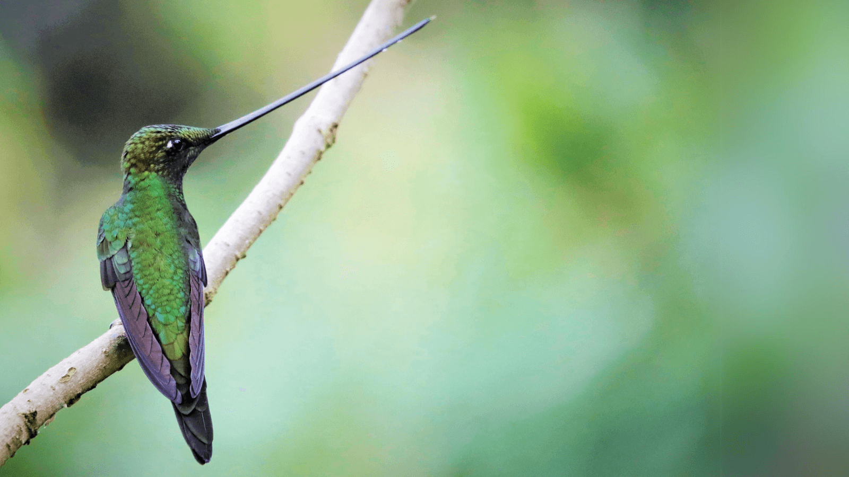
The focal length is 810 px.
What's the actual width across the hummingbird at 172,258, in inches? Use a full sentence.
Edge to edge, the hummingbird at 172,258 spans 1.7 inches.
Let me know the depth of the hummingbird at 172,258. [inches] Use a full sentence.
Looking through the camera, the hummingbird at 172,258 is about 12.6 inches away.
